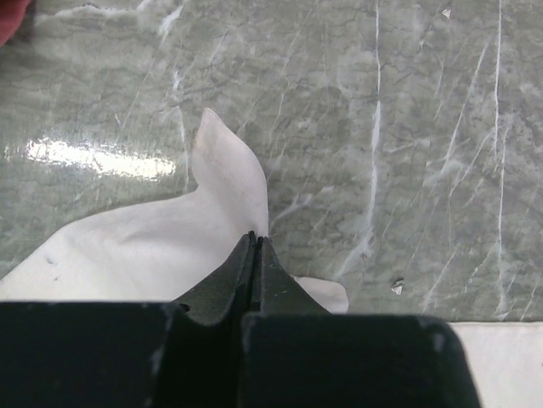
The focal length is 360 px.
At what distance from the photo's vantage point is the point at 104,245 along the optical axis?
0.198 m

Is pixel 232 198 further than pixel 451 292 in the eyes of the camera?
No

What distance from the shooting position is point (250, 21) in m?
0.212

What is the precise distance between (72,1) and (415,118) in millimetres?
219

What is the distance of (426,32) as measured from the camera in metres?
0.241

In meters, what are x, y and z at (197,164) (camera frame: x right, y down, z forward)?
(-0.043, -0.023, 0.209)

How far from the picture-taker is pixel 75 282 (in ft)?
0.637

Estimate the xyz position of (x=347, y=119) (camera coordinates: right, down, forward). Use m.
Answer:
(0.049, -0.055, 0.230)

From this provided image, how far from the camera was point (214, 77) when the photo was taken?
209mm

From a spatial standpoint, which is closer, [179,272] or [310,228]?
[179,272]

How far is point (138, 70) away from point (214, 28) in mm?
51

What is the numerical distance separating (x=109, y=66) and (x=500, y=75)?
266 mm

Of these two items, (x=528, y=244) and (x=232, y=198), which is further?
(x=528, y=244)

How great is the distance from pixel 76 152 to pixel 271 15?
0.457ft

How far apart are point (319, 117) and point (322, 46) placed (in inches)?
1.76

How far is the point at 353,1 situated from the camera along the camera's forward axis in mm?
227

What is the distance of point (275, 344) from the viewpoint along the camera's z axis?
0.032m

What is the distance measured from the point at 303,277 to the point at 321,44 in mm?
149

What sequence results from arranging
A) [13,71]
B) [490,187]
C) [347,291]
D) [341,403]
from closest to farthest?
1. [341,403]
2. [13,71]
3. [347,291]
4. [490,187]

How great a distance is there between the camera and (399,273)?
246 millimetres

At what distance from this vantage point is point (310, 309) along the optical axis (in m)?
0.077

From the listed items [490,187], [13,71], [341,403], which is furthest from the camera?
[490,187]

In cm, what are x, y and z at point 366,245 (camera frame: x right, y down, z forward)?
(6.4, 2.8, 23.9)
